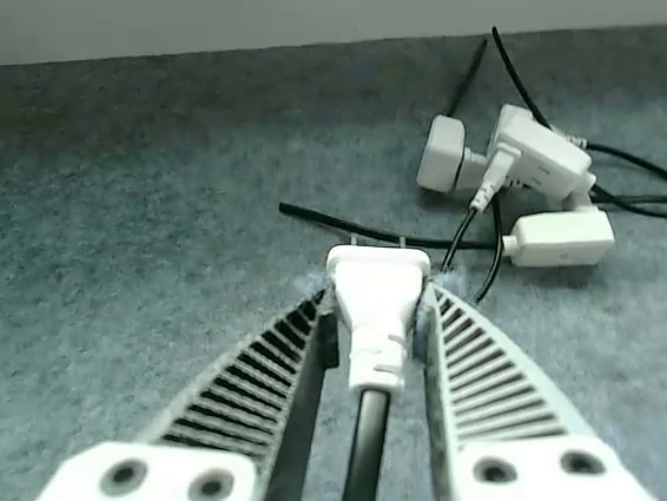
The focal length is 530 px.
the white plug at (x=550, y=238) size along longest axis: 2.1 inches
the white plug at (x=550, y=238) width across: 1.1 inches
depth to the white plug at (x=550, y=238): 10.8 inches
